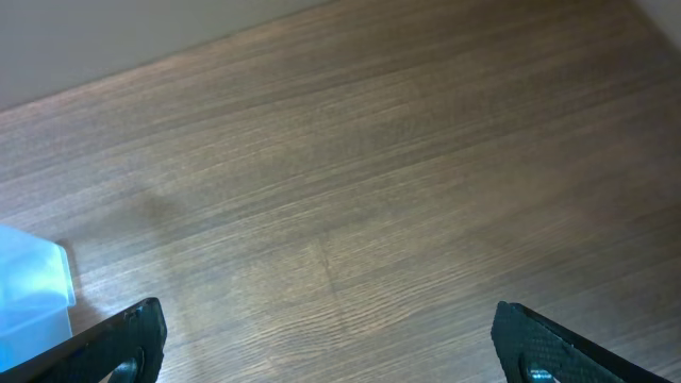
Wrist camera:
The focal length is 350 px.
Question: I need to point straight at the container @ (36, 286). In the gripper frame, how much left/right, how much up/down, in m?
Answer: left: 0.274 / down: 0.137

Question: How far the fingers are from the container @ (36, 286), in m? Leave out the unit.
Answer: 0.351

